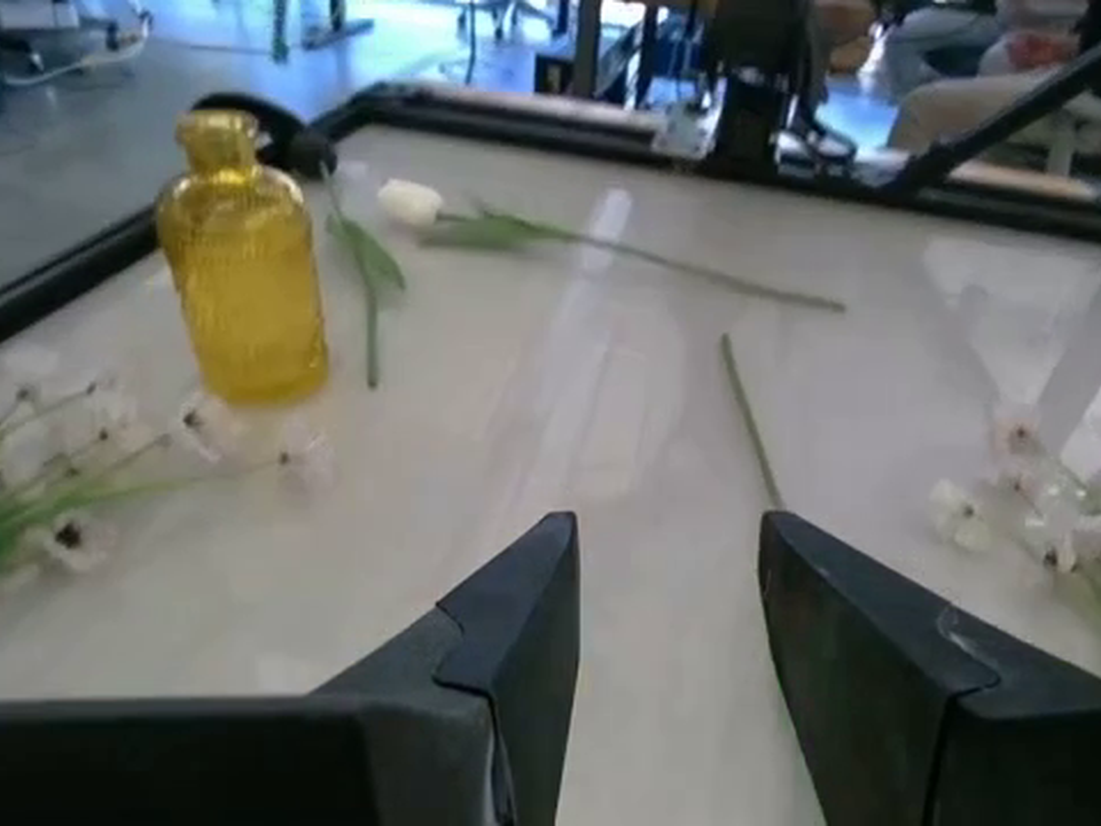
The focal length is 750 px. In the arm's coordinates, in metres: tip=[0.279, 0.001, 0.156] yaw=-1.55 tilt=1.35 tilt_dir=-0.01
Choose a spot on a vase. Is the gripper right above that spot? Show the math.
Vase: at (246, 262)
Spot straight below the gripper: below the image
Offset right in the image ≈ -0.160 m
Offset up in the image ≈ 0.227 m
Image right, in the arm's axes = (cos(yaw), sin(yaw)) = (cos(-1.55), sin(-1.55)) = (0.021, -1.000)
Image up, in the arm's axes = (-sin(yaw), cos(yaw)) = (1.000, 0.021)
Move = offset right × image right + offset up × image up = -0.160 × (0.021, -1.000) + 0.227 × (1.000, 0.021) = (0.224, 0.165) m
Target = tip + move = (0.279, 0.001) + (0.224, 0.165) = (0.503, 0.166) m
Distance to move = √(0.224² + 0.165²) = 0.278 m
Lined up (within 0.02 m)? 0.278 ≥ 0.02, so no
